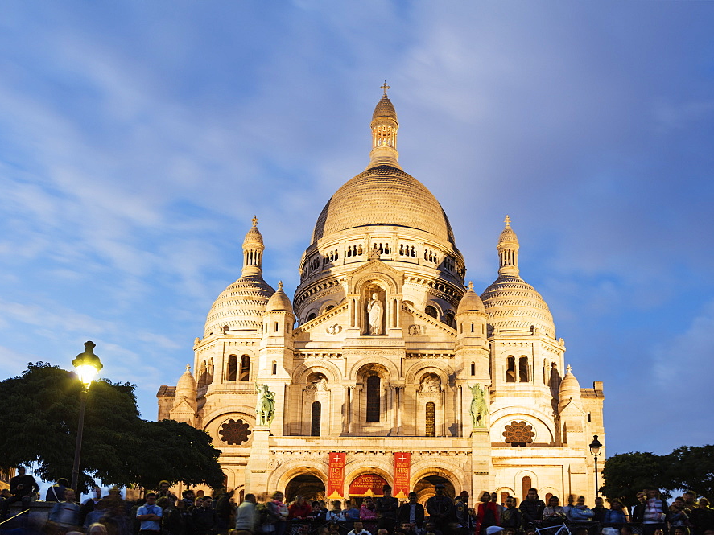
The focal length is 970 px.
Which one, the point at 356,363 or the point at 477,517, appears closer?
the point at 477,517

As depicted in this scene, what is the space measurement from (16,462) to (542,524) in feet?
95.7

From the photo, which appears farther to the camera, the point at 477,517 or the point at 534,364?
the point at 534,364

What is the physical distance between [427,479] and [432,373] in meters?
7.35

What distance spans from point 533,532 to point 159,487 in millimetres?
9733

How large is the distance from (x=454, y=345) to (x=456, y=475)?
10.4 meters

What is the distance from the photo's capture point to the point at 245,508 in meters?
22.7

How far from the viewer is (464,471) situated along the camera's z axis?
191 feet

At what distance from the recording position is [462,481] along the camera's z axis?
58015 mm

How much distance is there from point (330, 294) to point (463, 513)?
53164mm

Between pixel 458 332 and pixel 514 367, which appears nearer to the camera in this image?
pixel 458 332

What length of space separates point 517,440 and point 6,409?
135 feet

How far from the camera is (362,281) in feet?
224

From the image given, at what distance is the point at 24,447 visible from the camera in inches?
1777

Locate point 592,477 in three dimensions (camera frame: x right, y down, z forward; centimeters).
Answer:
(1718, 1536, 7041)

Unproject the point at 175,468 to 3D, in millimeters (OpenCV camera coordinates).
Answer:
(-10362, 11470, 55200)

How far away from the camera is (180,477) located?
182 feet

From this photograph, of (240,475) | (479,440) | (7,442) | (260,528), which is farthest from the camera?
(240,475)

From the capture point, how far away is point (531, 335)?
3101 inches

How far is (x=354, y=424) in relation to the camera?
6335cm

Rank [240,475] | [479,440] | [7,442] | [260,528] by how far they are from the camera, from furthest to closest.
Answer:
[240,475]
[479,440]
[7,442]
[260,528]

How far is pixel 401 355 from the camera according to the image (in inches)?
2550

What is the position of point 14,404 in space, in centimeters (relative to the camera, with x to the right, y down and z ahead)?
(-1649, 660, 4681)
